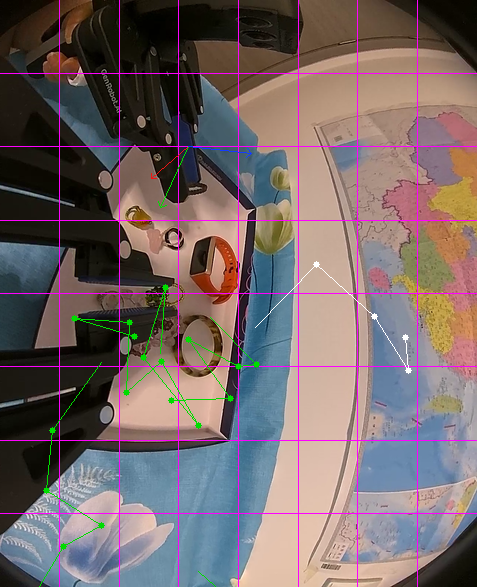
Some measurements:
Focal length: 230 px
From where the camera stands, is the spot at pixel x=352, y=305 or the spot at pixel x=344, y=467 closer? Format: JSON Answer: {"value": "spot at pixel x=344, y=467"}
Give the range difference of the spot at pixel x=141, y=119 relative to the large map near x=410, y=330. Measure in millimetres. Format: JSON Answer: {"value_mm": -119}
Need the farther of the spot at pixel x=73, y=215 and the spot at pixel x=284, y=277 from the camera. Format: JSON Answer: {"value": "spot at pixel x=284, y=277"}
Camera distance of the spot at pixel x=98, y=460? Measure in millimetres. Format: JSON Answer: {"value_mm": 119}
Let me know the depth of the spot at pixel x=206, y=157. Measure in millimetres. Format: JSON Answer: {"value_mm": 234}
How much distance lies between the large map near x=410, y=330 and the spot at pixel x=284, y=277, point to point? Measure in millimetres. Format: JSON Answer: {"value_mm": 198}
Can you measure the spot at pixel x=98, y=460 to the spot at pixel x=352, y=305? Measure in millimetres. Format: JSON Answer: {"value_mm": 326}
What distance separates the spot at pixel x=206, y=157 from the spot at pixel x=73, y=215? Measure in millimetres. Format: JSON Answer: {"value_mm": 231}
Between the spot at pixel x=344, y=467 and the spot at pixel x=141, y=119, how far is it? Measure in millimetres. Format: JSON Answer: {"value_mm": 357}
